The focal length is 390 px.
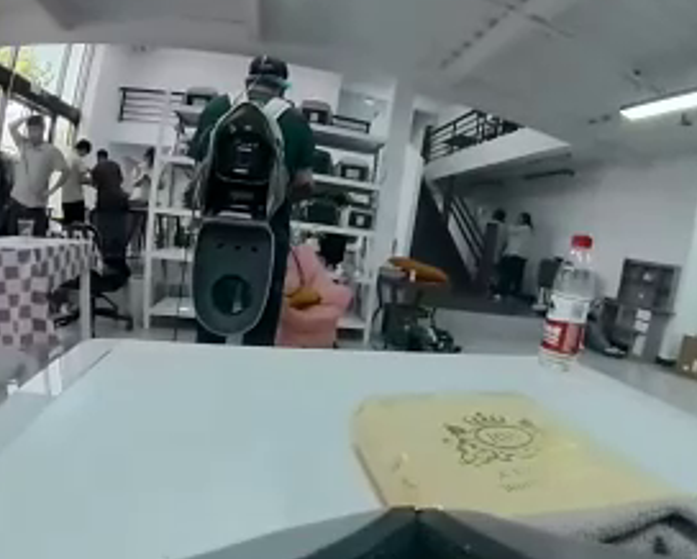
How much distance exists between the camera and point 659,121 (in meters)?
3.338

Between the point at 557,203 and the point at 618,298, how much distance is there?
1730 millimetres

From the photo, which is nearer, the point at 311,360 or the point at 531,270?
the point at 311,360

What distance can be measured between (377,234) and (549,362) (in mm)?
3431

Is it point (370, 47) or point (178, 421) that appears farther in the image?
point (370, 47)

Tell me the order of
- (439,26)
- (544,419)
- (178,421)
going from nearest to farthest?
(544,419) < (178,421) < (439,26)

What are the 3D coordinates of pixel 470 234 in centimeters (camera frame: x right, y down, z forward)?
(192.9, -74.7, 598.4)

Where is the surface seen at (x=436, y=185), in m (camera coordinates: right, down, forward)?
(1.415, -1.556, 6.175)

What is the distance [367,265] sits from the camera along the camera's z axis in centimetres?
393.2

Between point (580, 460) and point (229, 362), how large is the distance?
1.379ft

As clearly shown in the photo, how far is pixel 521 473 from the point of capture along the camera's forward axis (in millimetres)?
206

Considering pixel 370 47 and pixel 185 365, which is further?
pixel 370 47

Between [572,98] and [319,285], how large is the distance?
3.402 m

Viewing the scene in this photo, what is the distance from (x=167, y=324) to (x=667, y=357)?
5649mm

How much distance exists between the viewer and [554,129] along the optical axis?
13.970ft

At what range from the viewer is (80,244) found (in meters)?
2.331

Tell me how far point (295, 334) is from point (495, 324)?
9.029ft

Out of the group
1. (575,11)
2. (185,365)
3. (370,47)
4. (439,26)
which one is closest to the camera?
(185,365)

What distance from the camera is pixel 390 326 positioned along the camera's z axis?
3745 mm

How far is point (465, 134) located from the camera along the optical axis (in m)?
5.695

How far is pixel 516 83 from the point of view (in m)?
3.689

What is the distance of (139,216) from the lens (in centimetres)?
362.4

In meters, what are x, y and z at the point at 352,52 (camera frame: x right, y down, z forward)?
(-0.016, -2.353, 3.787)
